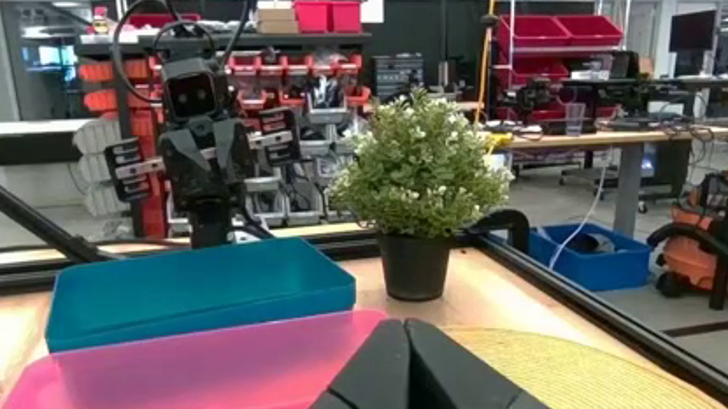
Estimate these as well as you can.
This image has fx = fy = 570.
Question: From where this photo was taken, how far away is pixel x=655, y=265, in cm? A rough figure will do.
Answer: Depth: 337 cm.

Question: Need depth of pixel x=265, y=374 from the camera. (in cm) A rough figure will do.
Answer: Its depth is about 44 cm.

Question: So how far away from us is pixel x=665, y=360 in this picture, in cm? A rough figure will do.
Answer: The camera is 51 cm from pixel x=665, y=360.

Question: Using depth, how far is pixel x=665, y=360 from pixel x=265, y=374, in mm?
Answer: They're about 356 mm apart.

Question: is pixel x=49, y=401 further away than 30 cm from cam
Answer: Yes

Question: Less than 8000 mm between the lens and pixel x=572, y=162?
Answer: Yes

